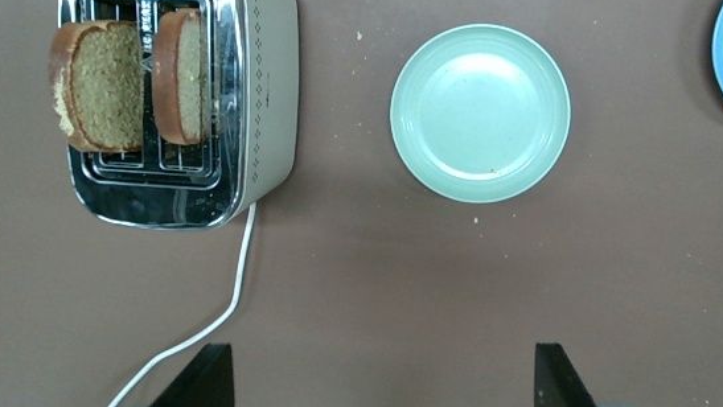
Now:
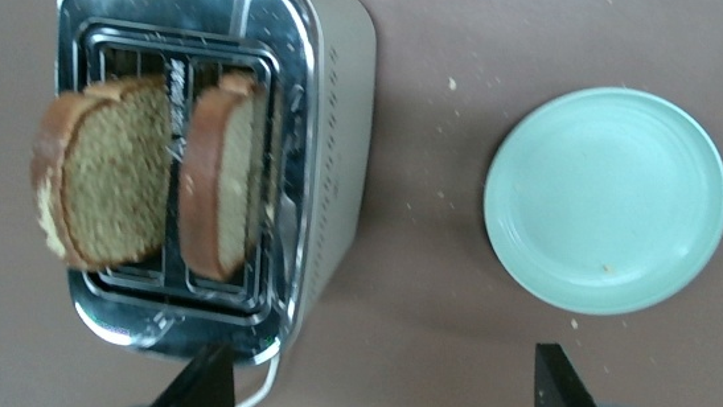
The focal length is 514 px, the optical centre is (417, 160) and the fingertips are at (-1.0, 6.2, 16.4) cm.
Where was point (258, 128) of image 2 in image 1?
[204, 45]
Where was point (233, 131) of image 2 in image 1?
[186, 36]
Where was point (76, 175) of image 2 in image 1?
[79, 74]
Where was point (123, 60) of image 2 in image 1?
[105, 12]
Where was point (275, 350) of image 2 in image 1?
[229, 217]
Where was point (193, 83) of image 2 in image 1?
[157, 15]
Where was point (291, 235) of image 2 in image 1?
[233, 119]
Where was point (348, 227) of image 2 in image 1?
[286, 147]
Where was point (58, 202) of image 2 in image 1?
[68, 91]
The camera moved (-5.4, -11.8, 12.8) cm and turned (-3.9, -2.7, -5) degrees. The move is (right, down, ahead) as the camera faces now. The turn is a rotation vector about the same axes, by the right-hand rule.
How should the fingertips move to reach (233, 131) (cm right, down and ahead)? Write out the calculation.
In image 1: (186, 36)
Lens distortion: small
Without the rotation = (186, 36) rotated by (3.9, 2.7, 5) degrees = (223, -18)
Parallax in y = -18 - 131 = -149 px
Pixels from centre = -18 - 160 = -178 px
Depth = (focal length · move down - pixels from centre · move ahead) / parallax = (514 · (-11.8) - (-178) · 12.8) / (-149) = (-6065.2 - (-2278.4)) / (-149) = -3786.8 / (-149) = 25.4 cm
Right of the camera = (x - centre x) · depth / focal length = (233 - 417) · 25.4 / 514 = -9.1 cm
Down from the camera = (y - centre y) · depth / focal length = (131 - 160) · 25.4 / 514 = -1.4 cm
Offset = (right, down, depth) - fingertips = (-9.1, -1.4, 25.4) - (-1.0, 6.2, 16.4) = (-8.1, -7.6, 9.0) cm
Between the fingers? no
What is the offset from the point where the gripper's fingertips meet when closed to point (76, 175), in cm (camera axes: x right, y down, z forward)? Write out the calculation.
In image 1: (79, 74)
Lens distortion: small
Without the rotation = (79, 74) rotated by (3.9, 2.7, 5) degrees = (118, 13)
Parallax in y = 13 - 175 = -162 px
Pixels from centre = 13 - 160 = -147 px
Depth = (focal length · move down - pixels from centre · move ahead) / parallax = (514 · (-11.8) - (-147) · 12.8) / (-162) = (-6065.2 - (-1881.6)) / (-162) = -4183.6 / (-162) = 25.8 cm
Right of the camera ≈ -17.3 cm
Down from the camera ≈ 0.8 cm
Offset = (right, down, depth) - fingertips = (-17.3, 0.8, 25.8) - (-1.0, 6.2, 16.4) = (-16.3, -5.4, 9.4) cm
Between the fingers? no
